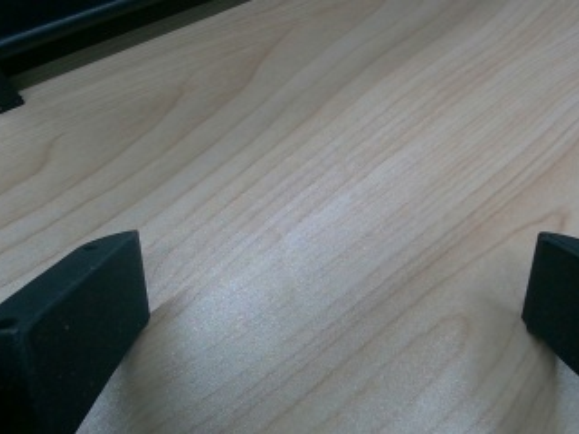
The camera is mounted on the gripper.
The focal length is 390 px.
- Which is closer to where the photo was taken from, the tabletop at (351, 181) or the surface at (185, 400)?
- The surface at (185, 400)
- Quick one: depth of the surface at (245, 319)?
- 12.1 centimeters
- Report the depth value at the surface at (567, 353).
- 8.4 centimeters
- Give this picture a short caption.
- Open gripper above a wood-grain surface
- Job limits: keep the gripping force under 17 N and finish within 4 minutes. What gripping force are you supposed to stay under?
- I'm supposed to keep the gripping force under 17 N.
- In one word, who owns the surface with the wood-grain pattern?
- Unknown
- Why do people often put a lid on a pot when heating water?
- A lid traps heat and steam, so the water boils sooner and uses less energy.
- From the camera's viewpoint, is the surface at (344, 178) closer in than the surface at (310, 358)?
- No
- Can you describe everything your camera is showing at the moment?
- I see a light surface with a wood-grain pattern filling most of the view, with a soft patch of glare near the middle. Two black gripper fingers reach in from the lower left and the right edge. Part of something black shows in the top left corner.
